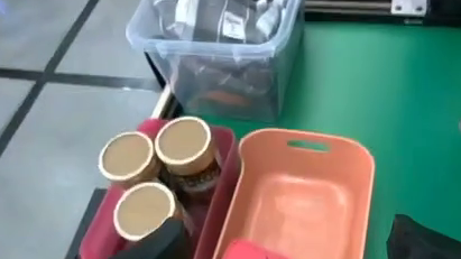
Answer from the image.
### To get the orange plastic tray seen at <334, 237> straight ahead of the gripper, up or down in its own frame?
Down

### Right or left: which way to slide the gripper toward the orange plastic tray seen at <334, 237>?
Right

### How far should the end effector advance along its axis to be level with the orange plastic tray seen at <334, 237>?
Approximately 26.3 cm

